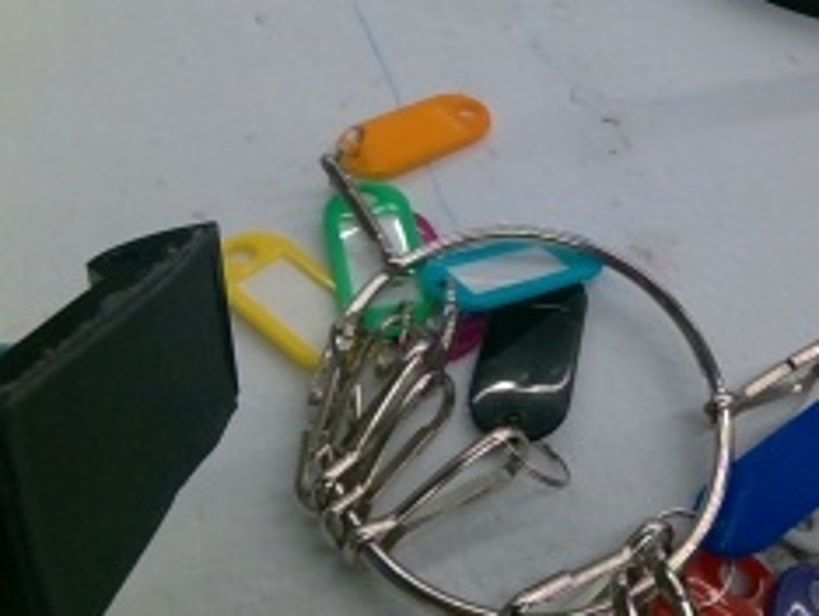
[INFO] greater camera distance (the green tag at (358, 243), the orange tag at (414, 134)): orange tag
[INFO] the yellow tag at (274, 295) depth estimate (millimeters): 173
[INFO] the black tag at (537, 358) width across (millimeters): 21
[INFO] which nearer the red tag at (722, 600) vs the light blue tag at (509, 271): red tag
